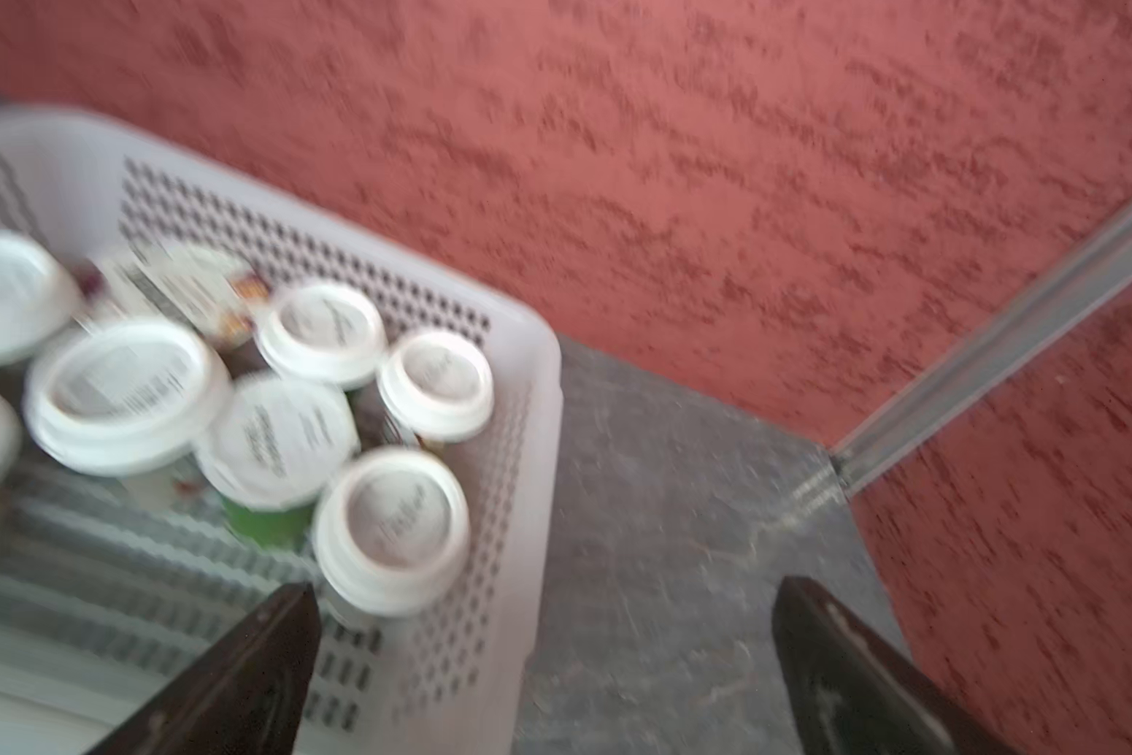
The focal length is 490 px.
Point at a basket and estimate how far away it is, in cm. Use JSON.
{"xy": [59, 633], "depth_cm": 22.4}
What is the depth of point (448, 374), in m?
0.319
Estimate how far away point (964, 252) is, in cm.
45.8
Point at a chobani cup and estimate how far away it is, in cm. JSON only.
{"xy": [273, 450], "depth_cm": 24.9}
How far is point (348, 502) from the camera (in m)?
0.238
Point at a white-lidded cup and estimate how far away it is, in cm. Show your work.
Position in the image: (390, 532)
Edges: (314, 549), (468, 516)
Size in the image = sqrt((468 - 314)**2 + (549 - 516)**2) = 157 px
Real size ~ 7.1 cm
Depth = focal length * real size / size in the image = 490 * 7.1 / 157 = 22.2 cm
